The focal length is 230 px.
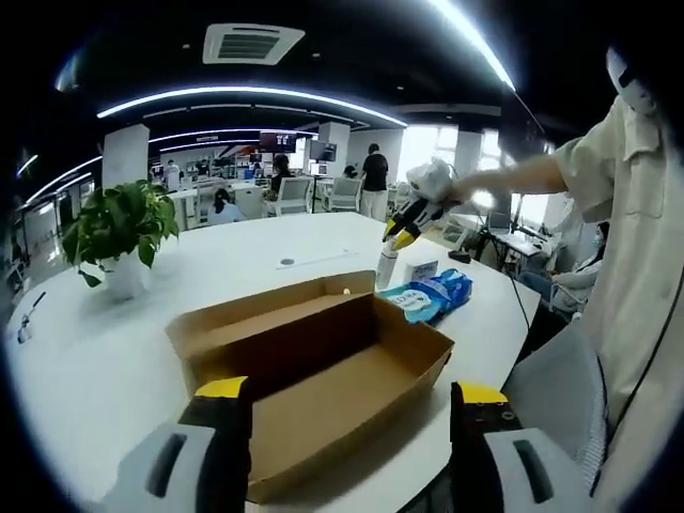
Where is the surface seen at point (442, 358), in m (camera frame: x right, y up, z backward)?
(0.109, -0.097, -0.246)

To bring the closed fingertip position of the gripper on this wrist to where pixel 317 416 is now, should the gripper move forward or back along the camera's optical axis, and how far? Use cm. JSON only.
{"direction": "forward", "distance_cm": 11.7}

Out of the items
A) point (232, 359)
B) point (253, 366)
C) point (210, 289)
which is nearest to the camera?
point (232, 359)

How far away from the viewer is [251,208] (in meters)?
2.753

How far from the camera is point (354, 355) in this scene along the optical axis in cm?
34.7

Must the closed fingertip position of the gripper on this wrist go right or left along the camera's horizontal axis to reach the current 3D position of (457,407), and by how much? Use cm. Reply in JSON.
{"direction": "right", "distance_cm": 5.0}

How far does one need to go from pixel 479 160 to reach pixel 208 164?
670.7cm

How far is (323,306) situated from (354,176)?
3.567 m

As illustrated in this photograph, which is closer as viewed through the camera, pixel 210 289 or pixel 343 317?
pixel 343 317

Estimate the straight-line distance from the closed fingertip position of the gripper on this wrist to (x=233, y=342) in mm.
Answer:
167

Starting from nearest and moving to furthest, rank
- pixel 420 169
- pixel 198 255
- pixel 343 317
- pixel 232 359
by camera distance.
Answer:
pixel 232 359 → pixel 343 317 → pixel 420 169 → pixel 198 255

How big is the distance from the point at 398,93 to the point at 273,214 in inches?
135.92

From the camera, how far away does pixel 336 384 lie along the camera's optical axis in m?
0.292

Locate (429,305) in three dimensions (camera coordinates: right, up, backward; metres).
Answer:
(0.154, -0.053, -0.437)

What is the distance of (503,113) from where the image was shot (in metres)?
0.640

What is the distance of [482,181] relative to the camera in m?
0.369

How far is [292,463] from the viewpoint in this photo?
6.99 inches

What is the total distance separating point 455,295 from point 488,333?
123 mm

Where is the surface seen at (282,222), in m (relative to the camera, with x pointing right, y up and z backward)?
(-0.337, 0.269, -1.023)

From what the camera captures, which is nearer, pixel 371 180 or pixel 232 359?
pixel 232 359

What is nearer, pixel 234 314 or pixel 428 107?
pixel 234 314

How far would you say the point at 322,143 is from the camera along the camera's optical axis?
326.5cm

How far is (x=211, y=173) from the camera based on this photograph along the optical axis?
4698mm

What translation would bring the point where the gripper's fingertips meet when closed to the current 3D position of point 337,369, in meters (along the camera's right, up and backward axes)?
(-0.021, -0.084, -0.193)

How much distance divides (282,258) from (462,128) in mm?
5071

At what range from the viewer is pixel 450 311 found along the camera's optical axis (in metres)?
0.494

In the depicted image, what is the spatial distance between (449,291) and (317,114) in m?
5.869
